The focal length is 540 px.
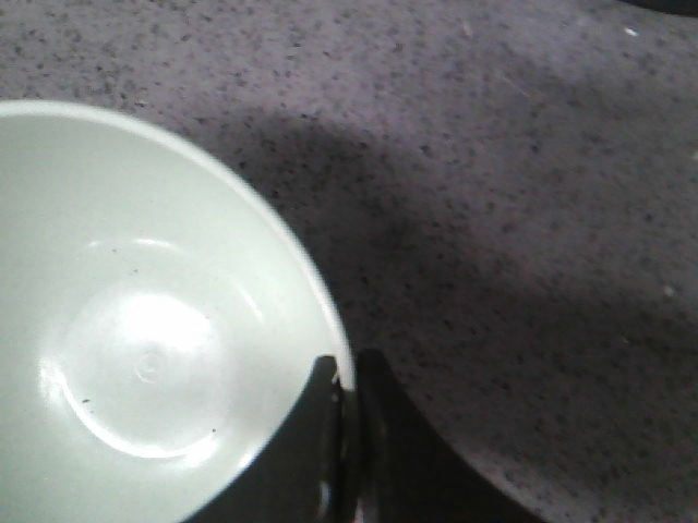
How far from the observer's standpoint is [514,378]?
181mm

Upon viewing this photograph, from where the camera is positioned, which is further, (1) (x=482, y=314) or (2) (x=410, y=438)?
(1) (x=482, y=314)

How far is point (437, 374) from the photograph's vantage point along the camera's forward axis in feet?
0.607

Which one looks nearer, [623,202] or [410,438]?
[410,438]

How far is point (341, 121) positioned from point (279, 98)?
0.083 feet

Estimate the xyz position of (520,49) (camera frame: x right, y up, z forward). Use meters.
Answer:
(0.060, 0.069, 0.187)

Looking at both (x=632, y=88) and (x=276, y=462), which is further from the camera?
(x=632, y=88)

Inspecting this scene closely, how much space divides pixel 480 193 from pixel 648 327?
6.9cm

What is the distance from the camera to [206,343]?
0.155 metres

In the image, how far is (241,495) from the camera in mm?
66

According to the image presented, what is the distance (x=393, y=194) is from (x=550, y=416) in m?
0.091

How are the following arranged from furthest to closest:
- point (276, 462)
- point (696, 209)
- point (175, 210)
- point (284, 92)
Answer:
point (284, 92)
point (696, 209)
point (175, 210)
point (276, 462)

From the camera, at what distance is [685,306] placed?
0.173m

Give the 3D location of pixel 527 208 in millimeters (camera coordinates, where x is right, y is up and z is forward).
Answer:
(62, 14, 183)

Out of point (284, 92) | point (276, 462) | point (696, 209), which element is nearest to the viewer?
point (276, 462)

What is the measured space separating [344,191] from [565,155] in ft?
0.251

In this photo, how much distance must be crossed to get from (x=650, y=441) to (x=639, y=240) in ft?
0.212

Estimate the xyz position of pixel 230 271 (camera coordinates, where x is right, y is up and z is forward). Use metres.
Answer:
(-0.031, -0.006, 0.146)

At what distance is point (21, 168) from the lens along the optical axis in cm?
12.6

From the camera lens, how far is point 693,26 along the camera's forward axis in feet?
0.582

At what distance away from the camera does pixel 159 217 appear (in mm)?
140

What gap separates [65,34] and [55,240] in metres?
0.117

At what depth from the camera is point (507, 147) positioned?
0.185 meters
